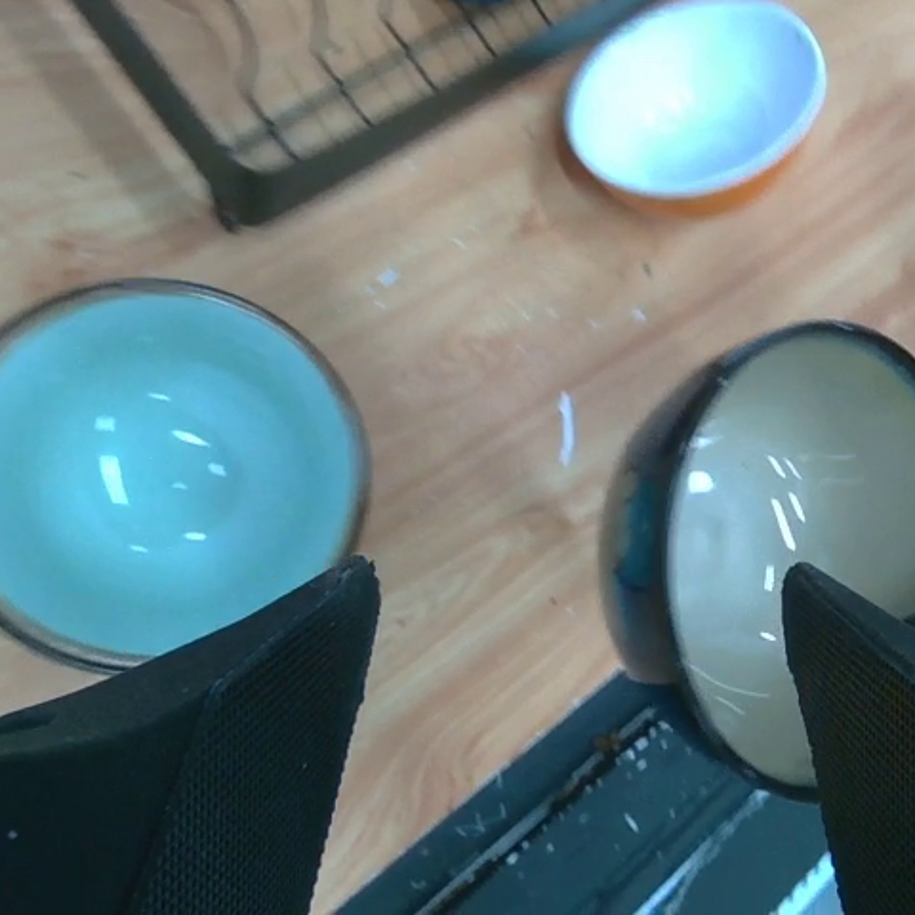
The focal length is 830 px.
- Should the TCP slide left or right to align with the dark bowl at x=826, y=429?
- Right
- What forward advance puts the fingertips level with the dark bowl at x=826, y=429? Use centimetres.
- 8.2 cm
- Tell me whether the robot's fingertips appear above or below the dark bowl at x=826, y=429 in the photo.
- Below
